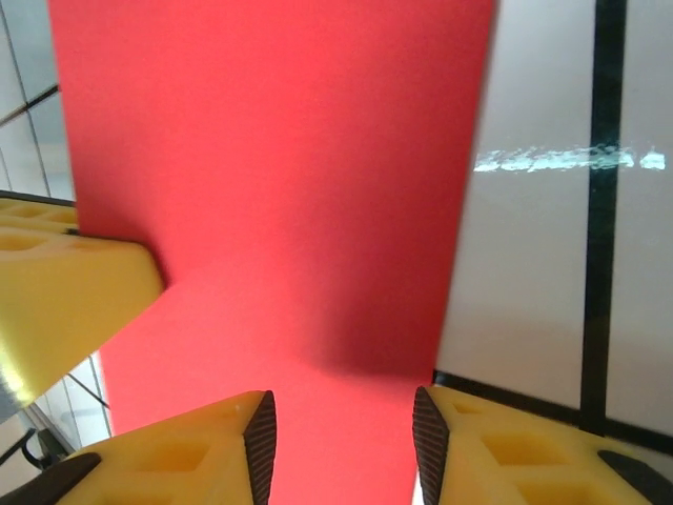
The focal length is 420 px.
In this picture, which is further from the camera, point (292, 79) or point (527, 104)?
point (292, 79)

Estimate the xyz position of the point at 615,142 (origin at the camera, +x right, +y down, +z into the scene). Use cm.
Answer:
(4.2, -1.7, 6.2)

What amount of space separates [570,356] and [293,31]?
0.276 feet

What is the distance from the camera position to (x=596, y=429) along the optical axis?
0.242ft

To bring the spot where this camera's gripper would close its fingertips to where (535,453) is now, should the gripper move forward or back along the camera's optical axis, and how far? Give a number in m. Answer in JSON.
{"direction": "back", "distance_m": 0.024}

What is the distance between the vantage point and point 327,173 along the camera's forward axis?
94 millimetres

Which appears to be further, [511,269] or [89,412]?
[89,412]

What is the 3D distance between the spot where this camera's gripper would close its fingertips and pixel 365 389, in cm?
1.2

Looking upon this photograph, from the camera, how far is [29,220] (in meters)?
0.12

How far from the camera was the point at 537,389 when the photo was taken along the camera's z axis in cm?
7.9

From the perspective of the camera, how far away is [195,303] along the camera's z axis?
116mm

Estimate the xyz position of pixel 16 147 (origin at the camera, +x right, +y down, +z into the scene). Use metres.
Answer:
(-0.224, -0.076, 0.287)

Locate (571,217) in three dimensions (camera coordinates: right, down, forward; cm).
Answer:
(3.9, -0.7, 6.9)

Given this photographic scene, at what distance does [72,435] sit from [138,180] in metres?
0.41

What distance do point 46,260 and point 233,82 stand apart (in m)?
0.06

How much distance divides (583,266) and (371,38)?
58 mm

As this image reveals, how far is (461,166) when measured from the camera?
0.08 m

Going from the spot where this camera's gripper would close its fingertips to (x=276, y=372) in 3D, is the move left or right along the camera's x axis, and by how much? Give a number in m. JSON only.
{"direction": "left", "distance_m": 0.018}

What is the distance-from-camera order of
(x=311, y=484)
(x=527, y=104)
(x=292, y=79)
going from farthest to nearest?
(x=311, y=484), (x=292, y=79), (x=527, y=104)

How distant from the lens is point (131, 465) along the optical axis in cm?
6.4

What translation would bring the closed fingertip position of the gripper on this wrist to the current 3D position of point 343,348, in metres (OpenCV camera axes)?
(0.000, -0.012, 0.011)

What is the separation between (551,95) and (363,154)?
0.121 ft

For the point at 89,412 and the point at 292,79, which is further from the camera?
the point at 89,412

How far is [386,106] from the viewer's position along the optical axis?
3.30 inches

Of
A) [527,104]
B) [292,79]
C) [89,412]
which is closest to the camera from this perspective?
[527,104]

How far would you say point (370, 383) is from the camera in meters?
0.10
